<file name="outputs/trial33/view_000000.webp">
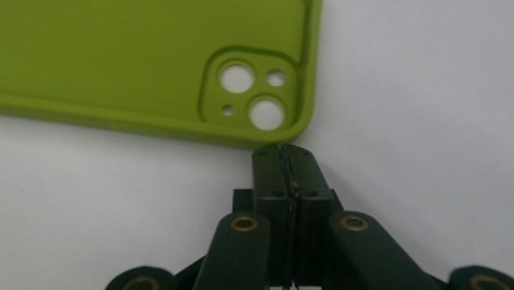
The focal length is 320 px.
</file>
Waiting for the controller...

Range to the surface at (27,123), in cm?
11.6
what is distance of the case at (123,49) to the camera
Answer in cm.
11.1
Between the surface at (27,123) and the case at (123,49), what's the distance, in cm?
4.6
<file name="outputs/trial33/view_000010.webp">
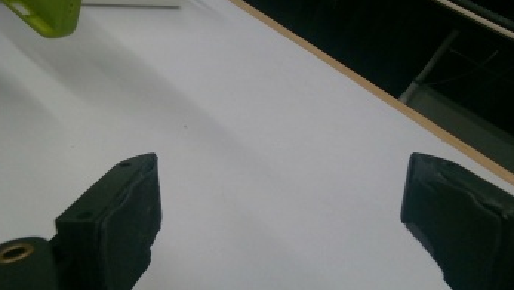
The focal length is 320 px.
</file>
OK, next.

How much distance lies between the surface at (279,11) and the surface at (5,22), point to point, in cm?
142.5
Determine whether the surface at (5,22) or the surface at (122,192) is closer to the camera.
surface at (122,192)
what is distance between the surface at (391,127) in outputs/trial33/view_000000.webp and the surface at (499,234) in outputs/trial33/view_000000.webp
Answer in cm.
5.3
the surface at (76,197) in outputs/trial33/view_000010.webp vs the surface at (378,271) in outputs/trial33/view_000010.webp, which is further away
surface at (378,271) in outputs/trial33/view_000010.webp
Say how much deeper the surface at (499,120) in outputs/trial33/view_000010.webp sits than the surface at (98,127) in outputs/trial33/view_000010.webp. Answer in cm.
138.0
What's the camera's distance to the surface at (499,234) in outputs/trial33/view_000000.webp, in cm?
11.5
